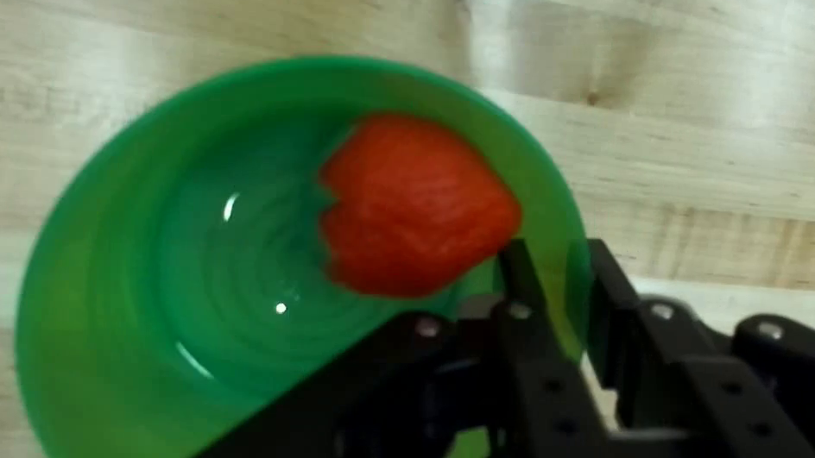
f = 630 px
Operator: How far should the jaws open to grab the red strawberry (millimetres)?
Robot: ~44mm
